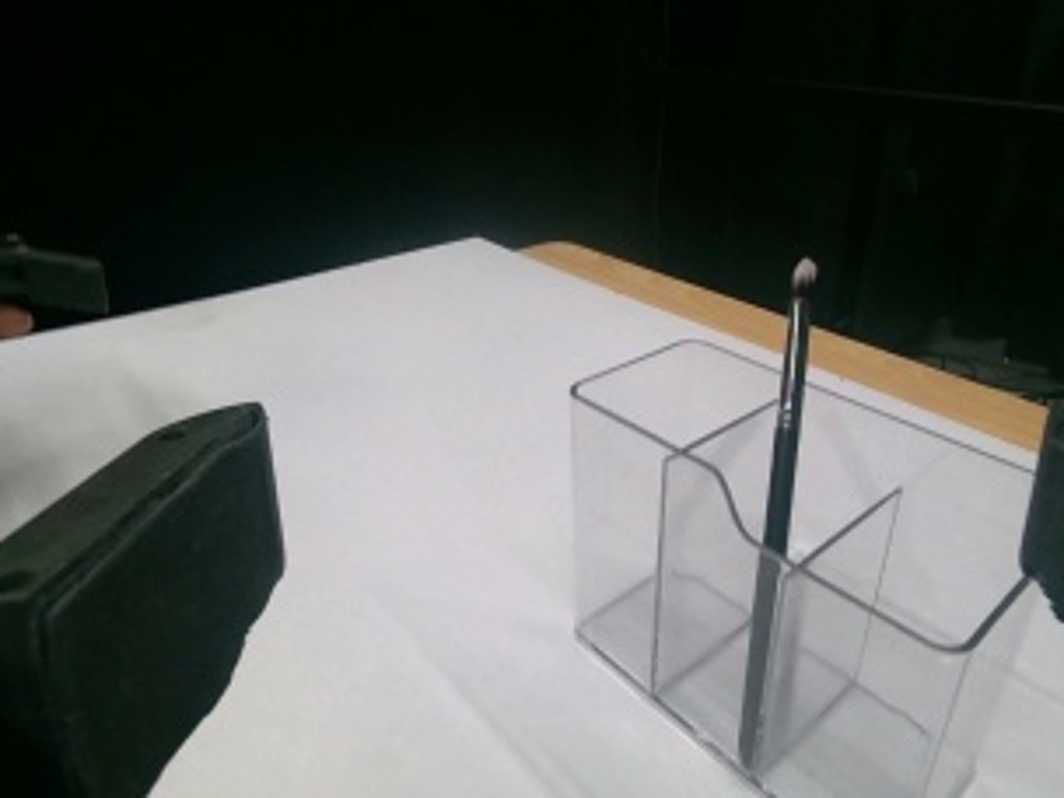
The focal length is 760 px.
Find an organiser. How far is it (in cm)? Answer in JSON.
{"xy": [904, 596], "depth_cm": 22.7}
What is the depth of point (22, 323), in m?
0.37
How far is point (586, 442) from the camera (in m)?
0.24
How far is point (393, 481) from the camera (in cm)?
37.3
